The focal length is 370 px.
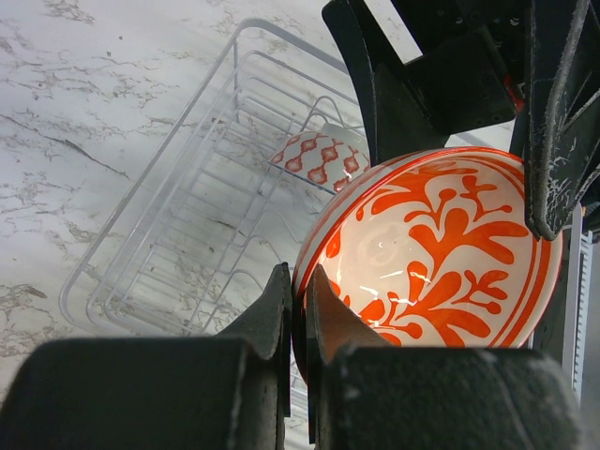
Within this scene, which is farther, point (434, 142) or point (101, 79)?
point (101, 79)

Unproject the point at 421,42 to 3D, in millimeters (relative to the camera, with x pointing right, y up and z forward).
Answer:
(61, 97, 193)

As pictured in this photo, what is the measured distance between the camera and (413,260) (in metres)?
0.18

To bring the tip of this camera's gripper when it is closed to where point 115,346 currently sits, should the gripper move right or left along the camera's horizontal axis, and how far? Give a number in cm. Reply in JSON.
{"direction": "left", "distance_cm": 1.6}

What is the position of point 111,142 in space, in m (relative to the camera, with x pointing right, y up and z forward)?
(-0.206, 0.088, 0.386)

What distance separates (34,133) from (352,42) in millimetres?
350

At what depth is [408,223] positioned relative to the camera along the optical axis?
6.81 inches

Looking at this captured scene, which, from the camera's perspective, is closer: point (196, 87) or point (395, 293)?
point (395, 293)

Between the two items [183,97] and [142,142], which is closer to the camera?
[142,142]

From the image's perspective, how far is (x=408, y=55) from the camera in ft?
1.83

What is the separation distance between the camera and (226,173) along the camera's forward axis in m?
0.41

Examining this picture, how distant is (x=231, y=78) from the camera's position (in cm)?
42.1

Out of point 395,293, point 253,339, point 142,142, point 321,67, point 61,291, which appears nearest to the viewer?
point 253,339

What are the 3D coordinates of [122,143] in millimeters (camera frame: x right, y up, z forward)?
(-195, 88, 389)

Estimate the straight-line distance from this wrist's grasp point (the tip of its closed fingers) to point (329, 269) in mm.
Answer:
20

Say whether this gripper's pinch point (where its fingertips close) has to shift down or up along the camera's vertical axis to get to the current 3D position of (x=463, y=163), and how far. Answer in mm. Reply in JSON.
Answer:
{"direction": "up", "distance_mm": 43}

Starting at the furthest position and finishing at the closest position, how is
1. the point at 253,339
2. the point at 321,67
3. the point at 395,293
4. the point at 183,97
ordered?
the point at 321,67
the point at 183,97
the point at 395,293
the point at 253,339

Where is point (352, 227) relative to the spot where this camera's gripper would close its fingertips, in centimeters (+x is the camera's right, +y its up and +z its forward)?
(2.2, 1.8, 1.3)

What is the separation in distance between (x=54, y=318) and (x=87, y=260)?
0.186 ft

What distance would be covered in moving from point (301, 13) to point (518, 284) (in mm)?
500

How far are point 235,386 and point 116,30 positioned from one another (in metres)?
0.51

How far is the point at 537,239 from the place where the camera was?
0.496 feet

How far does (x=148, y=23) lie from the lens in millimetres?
445

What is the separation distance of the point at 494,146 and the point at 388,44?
1.456 ft

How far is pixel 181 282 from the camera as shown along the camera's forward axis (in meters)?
0.36

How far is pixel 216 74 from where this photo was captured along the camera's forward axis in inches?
17.68

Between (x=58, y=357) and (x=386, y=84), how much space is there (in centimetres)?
17.9
